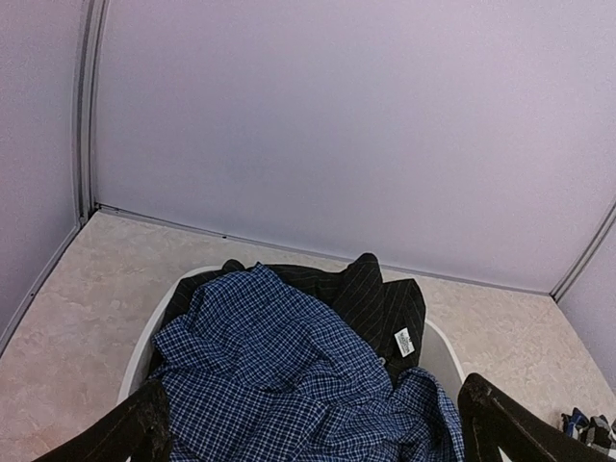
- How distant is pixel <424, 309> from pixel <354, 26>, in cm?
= 41.0
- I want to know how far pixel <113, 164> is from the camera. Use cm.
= 51.4
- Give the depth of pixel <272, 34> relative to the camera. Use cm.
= 43.1
